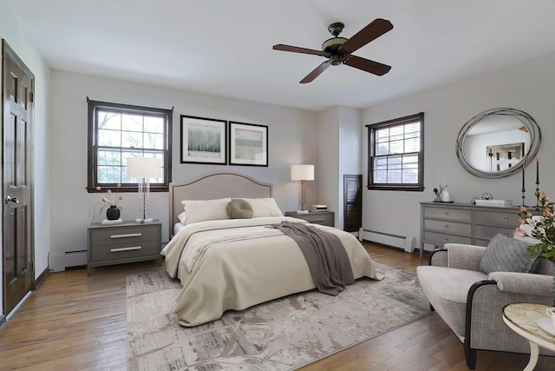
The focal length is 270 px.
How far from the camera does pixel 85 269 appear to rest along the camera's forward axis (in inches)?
150

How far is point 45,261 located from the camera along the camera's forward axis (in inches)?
139

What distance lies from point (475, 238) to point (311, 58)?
10.2 ft

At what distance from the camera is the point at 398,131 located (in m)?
5.09

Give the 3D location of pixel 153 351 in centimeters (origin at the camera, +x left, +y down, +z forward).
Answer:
(87, 116, 192)

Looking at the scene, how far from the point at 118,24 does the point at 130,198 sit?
2.41m

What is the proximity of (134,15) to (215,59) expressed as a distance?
1041 millimetres

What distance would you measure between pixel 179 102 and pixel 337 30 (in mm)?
2879

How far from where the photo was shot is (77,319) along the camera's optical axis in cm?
240

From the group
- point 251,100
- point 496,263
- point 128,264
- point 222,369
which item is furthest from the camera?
point 251,100

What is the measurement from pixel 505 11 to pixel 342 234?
2.62m

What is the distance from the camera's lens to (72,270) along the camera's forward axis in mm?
3770

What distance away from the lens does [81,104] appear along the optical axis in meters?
3.89

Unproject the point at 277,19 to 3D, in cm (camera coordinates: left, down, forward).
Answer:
(0, -155, 257)

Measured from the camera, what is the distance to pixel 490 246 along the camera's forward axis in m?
2.36

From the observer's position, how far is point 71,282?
3.28 m

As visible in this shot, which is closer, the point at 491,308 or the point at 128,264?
the point at 491,308

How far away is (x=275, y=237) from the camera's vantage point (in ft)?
9.78

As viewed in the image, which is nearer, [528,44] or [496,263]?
[496,263]

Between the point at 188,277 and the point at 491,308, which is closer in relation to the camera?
the point at 491,308

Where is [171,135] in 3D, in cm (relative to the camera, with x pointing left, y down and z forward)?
(172, -81, 444)

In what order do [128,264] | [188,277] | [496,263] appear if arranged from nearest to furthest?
[496,263], [188,277], [128,264]

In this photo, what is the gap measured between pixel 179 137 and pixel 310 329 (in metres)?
3.57
